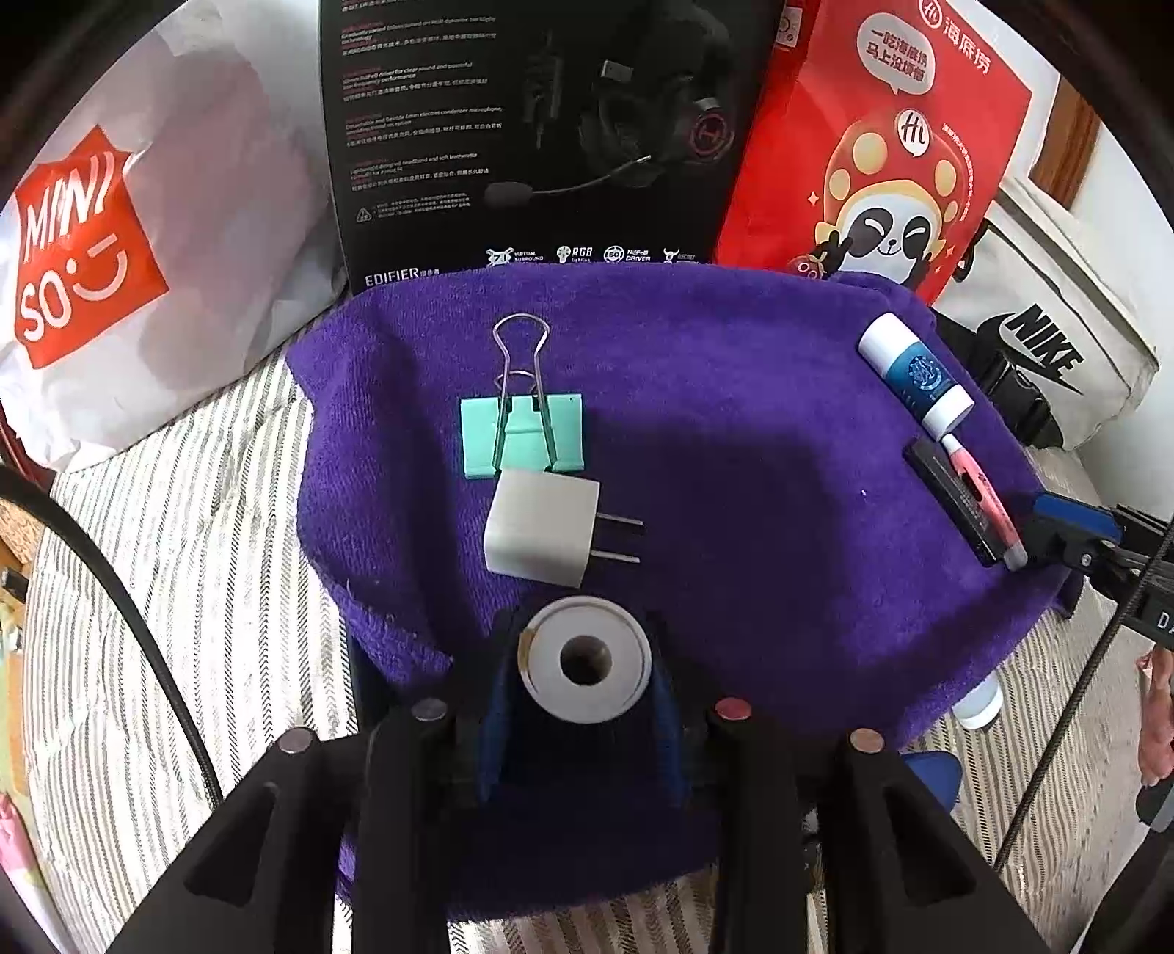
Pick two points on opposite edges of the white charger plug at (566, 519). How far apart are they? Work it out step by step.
Real span ≈ 3.1 cm
Endpoints: (554, 584), (574, 477)
Apparent span = √((574 − 554)² + (584 − 477)²) = 109 px
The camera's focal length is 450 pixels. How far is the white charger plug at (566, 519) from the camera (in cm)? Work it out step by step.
Distance = focal length × real span / apparent span = 450 × 3.1 / 109 = 12.8 cm
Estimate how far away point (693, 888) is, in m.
0.095
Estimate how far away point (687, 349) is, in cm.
19.9
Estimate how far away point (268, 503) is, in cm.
14.4
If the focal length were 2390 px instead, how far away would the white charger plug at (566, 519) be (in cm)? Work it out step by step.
Distance = focal length × real span / apparent span = 2390 × 3.1 / 109 = 68.0 cm
